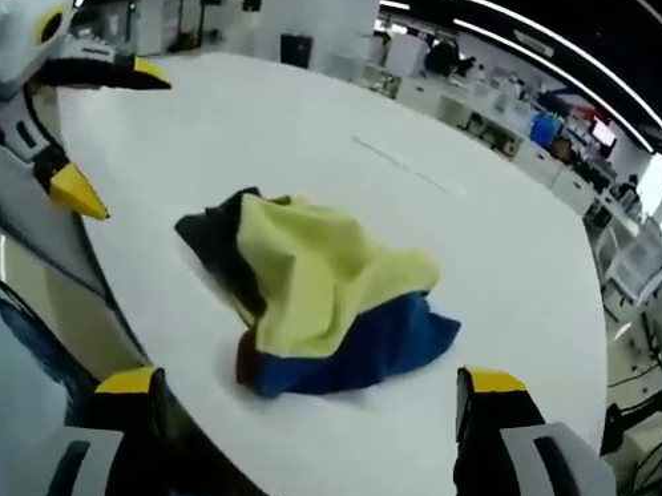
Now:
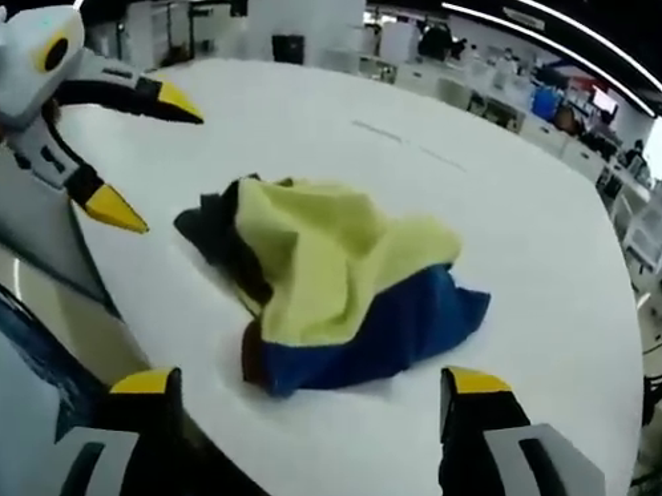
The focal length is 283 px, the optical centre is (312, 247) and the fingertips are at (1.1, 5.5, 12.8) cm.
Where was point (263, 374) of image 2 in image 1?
[254, 377]
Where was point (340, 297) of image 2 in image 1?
[327, 316]
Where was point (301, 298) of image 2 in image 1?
[292, 315]
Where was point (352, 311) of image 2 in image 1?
[335, 329]
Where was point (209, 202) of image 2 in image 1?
[213, 215]
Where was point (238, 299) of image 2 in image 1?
[235, 309]
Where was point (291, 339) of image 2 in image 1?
[282, 351]
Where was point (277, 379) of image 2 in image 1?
[265, 383]
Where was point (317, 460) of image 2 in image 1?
[296, 456]
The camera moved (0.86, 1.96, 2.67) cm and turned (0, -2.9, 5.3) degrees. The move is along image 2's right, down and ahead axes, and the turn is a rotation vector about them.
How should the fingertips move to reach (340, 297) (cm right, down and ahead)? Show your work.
Same point in image 1: (327, 316)
Lens distortion: too large to triangulate
Depth ≈ 20.4 cm
Right of the camera = (x − centre x) × depth ÷ focal length = (340 − 312) × 20.4 ÷ 283 = 2.0 cm
Down from the camera = (y − centre y) × depth ÷ focal length = (297 − 247) × 20.4 ÷ 283 = 3.6 cm
Offset = (right, down, depth) − fingertips = (2.0, 3.6, 20.4) − (1.1, 5.5, 12.8) = (0.9, -1.9, 7.6) cm
Would the fingertips close on that exact spot? no
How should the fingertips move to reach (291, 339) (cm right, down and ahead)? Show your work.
Same point in image 1: (282, 351)
Lens distortion: small
Corrected for the turn = (282, 351) rotated by (0, 2.9, -5.3) degrees = (306, 352)
Parallax in x = 306 − 291 = 15 px
Pixels from centre = 306 − 312 = -6 px
Depth = (focal length × move right − pixels from centre × move ahead) ÷ parallax = (283 × 0.86 − (-6) × 2.67) ÷ 15 = (243.38 − (-16.02)) ÷ 15 = 259.4 ÷ 15 = 17.3 cm
Right of the camera ≈ -1.3 cm
Down from the camera ≈ 5.9 cm
Offset = (right, down, depth) − fingertips = (-1.3, 5.9, 17.3) − (1.1, 5.5, 12.8) = (-2.4, 0.4, 4.5) cm
Would the fingertips close on that exact spot? no
